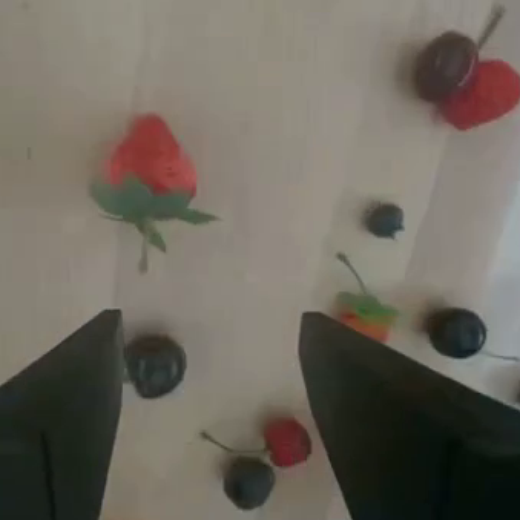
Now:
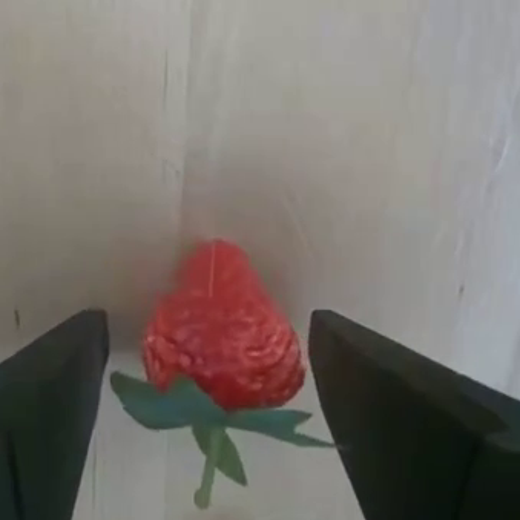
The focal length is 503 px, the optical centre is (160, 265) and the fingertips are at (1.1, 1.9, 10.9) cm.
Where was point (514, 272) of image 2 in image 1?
[332, 162]
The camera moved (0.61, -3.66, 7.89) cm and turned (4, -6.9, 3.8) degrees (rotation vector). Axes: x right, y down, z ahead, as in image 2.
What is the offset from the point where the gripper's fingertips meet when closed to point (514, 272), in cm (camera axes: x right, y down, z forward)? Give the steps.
In image 1: (332, 162)
Lens distortion: small
Without the rotation = (332, 162) rotated by (-4, 6.9, -3.8) degrees = (394, 180)
Parallax in x = 394 - 514 = -120 px
Pixels from centre = 394 - 160 = 234 px
Depth = (focal length * move right - pixels from centre * move ahead) / parallax = (503 * 0.61 - 234 * 7.89) / (-120) = (306.83 - 1846.26) / (-120) = -1539.43 / (-120) = 12.8 cm
Right of the camera = (x - centre x) * depth / focal length = (514 - 160) * 12.8 / 503 = 9.0 cm
Down from the camera = (y - centre y) * depth / focal length = (272 - 265) * 12.8 / 503 = 0.2 cm
From the fingertips = (right, down, depth) - fingertips = (9.0, 0.2, 12.8) - (1.1, 1.9, 10.9) = (7.9, -1.7, 1.9) cm
Would the fingertips close on that exact spot? no
